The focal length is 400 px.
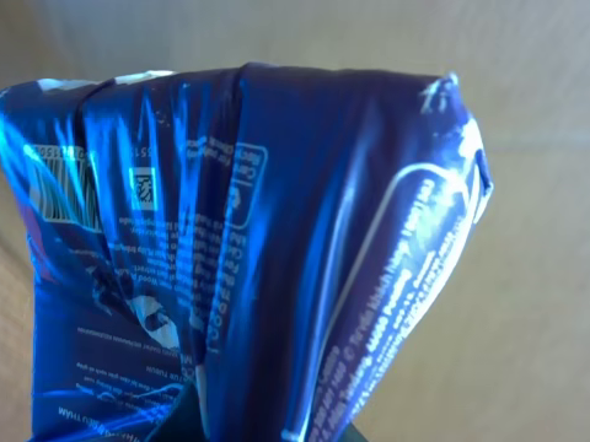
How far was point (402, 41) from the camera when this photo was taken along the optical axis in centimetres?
17.4

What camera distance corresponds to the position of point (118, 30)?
7.27 inches

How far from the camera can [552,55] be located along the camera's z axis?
0.170 metres

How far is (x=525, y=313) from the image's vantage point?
0.278 metres

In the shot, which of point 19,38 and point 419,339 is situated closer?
point 19,38

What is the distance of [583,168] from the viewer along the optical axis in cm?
20.2

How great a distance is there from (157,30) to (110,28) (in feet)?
0.082

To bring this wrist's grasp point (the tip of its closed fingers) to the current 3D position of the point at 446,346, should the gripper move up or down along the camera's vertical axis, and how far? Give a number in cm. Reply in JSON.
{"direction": "down", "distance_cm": 6.2}

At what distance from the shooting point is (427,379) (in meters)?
0.356

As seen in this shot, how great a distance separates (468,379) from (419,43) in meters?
0.284

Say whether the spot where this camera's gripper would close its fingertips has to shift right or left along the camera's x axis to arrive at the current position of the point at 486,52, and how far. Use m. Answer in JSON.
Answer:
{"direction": "right", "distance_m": 0.088}

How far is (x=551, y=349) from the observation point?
299 mm

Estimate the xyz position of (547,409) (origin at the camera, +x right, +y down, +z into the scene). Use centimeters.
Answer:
(20.9, 15.7, 35.3)

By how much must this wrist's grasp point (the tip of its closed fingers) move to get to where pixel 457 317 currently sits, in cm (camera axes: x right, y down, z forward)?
(12.3, 3.3, 19.7)

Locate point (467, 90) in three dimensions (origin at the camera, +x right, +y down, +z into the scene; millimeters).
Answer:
(76, -58, 184)

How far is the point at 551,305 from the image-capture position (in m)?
0.268

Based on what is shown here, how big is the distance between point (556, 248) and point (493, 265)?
3.3 centimetres

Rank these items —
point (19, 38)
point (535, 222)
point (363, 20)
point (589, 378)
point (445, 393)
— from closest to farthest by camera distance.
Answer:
point (363, 20)
point (19, 38)
point (535, 222)
point (589, 378)
point (445, 393)

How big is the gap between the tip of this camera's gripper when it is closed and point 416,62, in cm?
14.7

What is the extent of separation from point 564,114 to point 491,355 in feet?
0.656

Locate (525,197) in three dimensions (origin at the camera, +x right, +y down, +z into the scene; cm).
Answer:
(11.8, -1.2, 21.7)

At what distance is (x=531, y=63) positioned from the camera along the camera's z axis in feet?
0.568

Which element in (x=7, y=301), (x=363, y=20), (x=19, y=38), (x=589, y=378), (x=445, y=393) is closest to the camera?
(x=363, y=20)

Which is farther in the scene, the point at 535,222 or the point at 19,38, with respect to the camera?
the point at 535,222

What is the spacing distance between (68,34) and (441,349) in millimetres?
326

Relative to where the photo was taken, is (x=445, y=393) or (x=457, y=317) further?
(x=445, y=393)

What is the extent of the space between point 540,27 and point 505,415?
1.112ft
